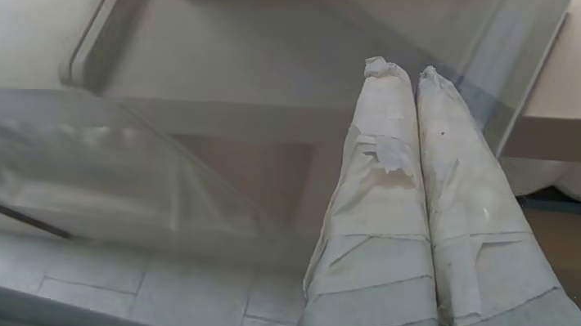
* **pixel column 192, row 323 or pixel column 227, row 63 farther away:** Pixel column 192, row 323.
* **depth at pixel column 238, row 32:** 514 millimetres.
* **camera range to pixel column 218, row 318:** 1427 millimetres.
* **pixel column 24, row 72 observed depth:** 598 millimetres.
